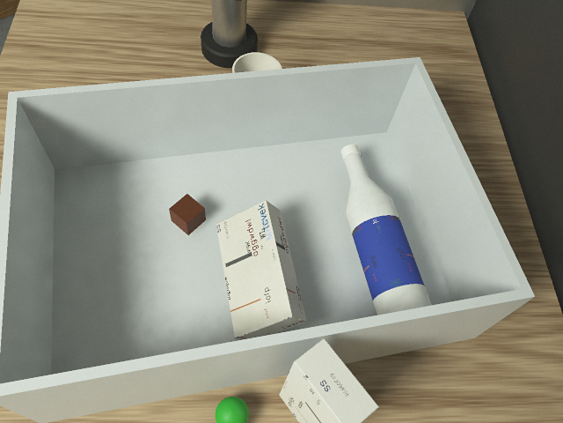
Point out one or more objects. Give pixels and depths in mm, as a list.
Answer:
- ball (231,411): 613 mm
- box (259,272): 680 mm
- cube (187,214): 749 mm
- bottle (381,241): 714 mm

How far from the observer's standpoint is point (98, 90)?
2.256ft

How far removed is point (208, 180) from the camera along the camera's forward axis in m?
0.828

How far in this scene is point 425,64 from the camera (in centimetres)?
102.1

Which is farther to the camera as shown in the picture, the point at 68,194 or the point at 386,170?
the point at 386,170

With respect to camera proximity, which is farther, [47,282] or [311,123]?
[311,123]

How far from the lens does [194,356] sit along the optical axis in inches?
20.39

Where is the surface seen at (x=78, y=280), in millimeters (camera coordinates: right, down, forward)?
(-293, 100, 721)

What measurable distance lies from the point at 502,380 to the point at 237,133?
548 mm

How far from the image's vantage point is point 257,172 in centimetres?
84.5

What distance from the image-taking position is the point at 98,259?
0.740m

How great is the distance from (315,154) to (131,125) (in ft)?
1.022

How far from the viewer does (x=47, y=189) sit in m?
0.751

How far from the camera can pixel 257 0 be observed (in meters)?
1.076

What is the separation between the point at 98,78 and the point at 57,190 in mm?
250

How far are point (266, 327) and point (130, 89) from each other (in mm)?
377

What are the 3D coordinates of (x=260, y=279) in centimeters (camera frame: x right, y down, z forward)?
(-2.8, 9.2, 67.6)

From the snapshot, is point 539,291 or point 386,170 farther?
point 386,170
